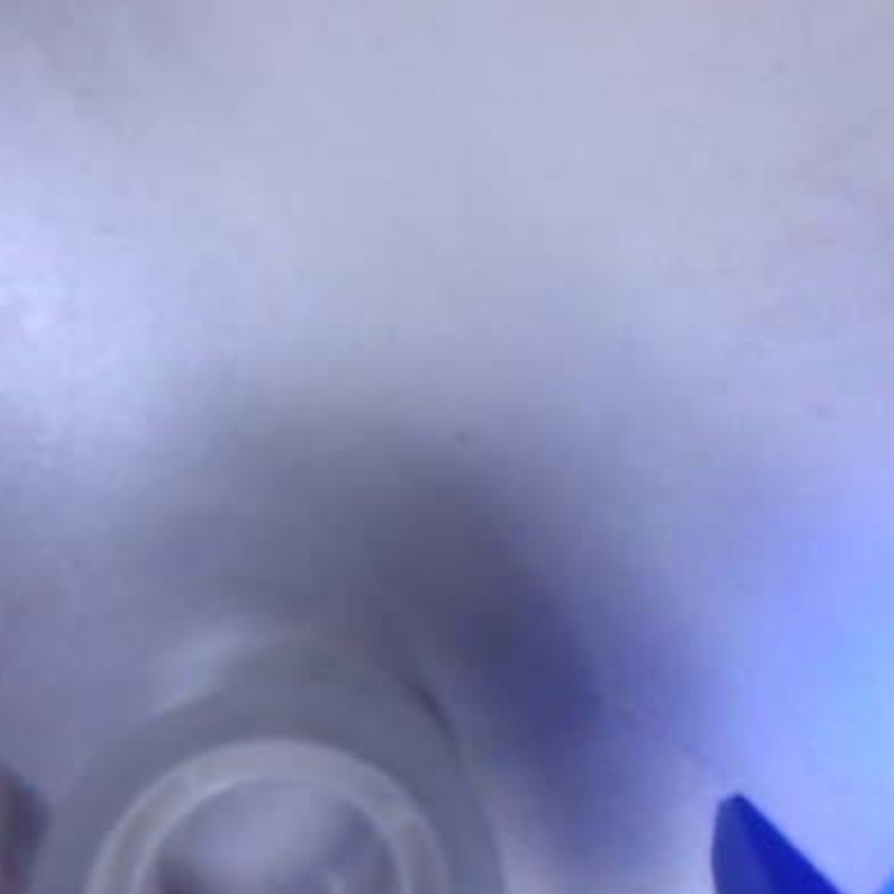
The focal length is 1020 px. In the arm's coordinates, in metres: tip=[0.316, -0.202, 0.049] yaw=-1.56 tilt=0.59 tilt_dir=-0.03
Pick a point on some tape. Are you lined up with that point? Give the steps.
Tape: at (270, 843)
Spot straight below the gripper: (332, 744)
Offset right in the picture ≈ -0.007 m
Offset up in the picture ≈ -0.011 m
Picture right, in the arm's axes = (cos(yaw), sin(yaw)) = (cos(-1.56), sin(-1.56)) = (0.011, -1.000)
Picture up, in the arm's axes = (-sin(yaw), cos(yaw)) = (1.000, 0.011)
Move = offset right · picture right + offset up · picture up = -0.007 · (0.011, -1.000) + (-0.011) · (1.000, 0.011) = (-0.011, 0.007) m
Target = tip + move = (0.316, -0.202) + (-0.011, 0.007) = (0.305, -0.195) m
Length of the move = √((-0.011)² + 0.007²) = 0.013 m
Lined up (within 0.02 m)? 0.013 < 0.02, so yes
